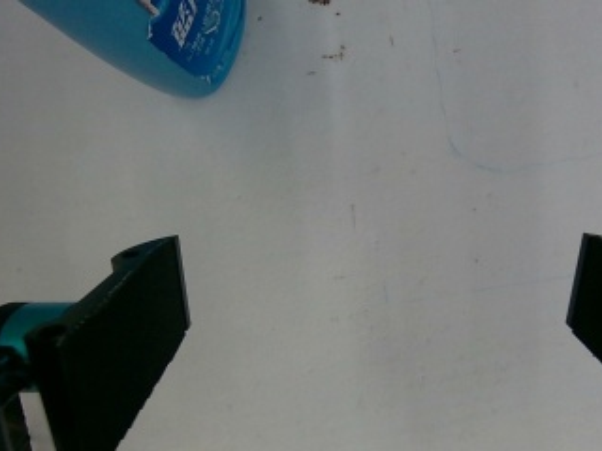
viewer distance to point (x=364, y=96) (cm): 24.5
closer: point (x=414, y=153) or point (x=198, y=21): point (x=198, y=21)
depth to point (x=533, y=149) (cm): 23.9
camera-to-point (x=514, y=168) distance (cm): 24.1
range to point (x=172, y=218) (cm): 26.3
